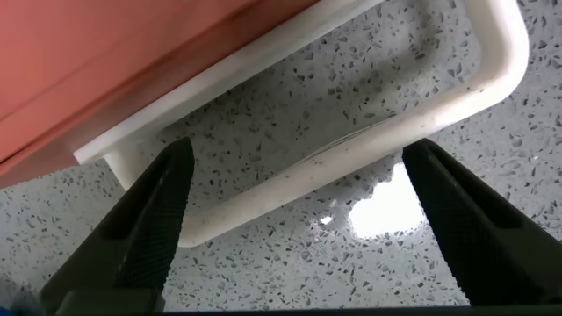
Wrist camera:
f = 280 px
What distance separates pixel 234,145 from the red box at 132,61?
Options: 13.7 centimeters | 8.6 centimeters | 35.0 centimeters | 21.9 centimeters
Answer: 8.6 centimeters
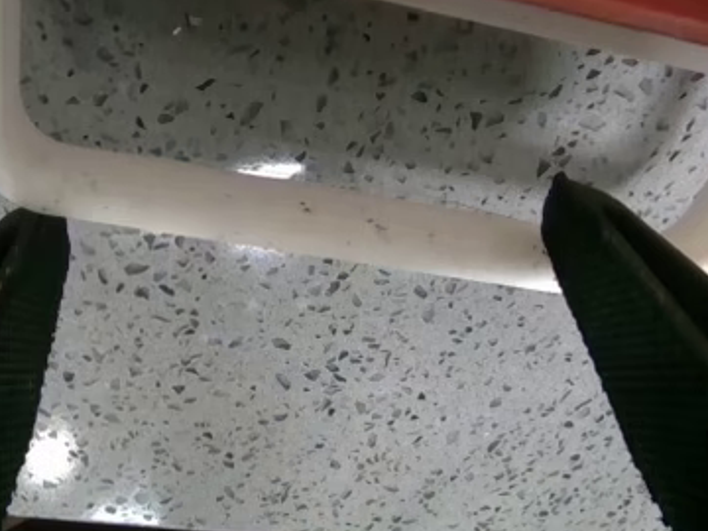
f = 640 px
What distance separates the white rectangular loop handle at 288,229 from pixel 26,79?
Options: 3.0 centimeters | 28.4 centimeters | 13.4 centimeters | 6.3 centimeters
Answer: 6.3 centimeters
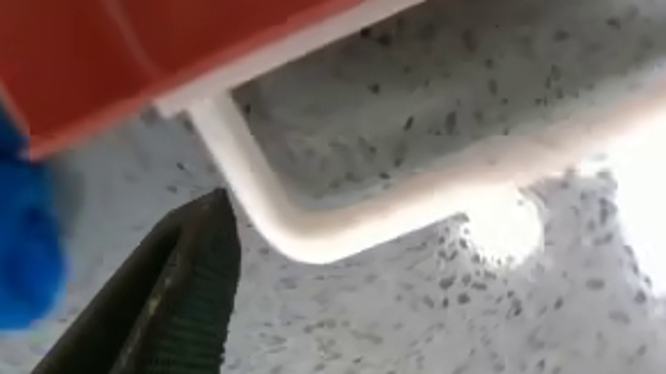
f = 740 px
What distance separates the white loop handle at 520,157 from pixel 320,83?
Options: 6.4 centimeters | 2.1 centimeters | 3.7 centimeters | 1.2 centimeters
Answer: 6.4 centimeters
